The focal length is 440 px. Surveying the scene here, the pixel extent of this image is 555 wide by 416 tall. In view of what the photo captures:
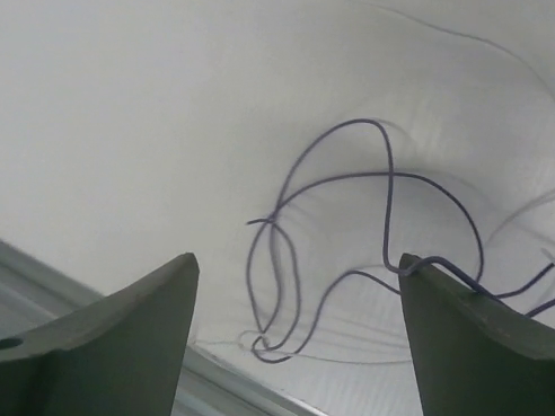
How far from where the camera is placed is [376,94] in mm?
231

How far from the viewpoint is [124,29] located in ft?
0.955

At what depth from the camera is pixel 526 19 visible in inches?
7.82

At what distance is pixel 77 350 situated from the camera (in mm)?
75

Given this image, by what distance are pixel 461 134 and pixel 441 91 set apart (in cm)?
2.4

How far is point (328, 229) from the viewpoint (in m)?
0.252

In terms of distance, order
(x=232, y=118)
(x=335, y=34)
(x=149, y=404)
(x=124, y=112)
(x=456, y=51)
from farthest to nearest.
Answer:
(x=124, y=112) > (x=232, y=118) > (x=335, y=34) > (x=456, y=51) > (x=149, y=404)

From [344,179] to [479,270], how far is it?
86mm

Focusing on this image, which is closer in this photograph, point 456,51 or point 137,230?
point 456,51

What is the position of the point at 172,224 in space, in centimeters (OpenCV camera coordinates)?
(-7.0, 1.1, 29.7)

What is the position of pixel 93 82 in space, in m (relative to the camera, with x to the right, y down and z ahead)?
(-0.126, -0.085, 0.308)

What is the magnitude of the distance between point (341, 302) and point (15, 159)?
0.902 feet

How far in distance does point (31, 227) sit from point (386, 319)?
282mm

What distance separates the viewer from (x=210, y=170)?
0.279 meters

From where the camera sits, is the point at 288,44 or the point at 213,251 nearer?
the point at 288,44

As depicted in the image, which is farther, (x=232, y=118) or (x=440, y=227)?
(x=232, y=118)

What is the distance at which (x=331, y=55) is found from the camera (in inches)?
9.38

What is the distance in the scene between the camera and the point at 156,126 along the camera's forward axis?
29.1cm

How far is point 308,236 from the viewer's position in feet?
0.845

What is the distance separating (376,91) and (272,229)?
0.099 m

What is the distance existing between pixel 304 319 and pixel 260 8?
7.22 inches

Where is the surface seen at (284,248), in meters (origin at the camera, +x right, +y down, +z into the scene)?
(0.005, 0.025, 0.265)

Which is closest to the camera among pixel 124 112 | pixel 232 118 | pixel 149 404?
pixel 149 404
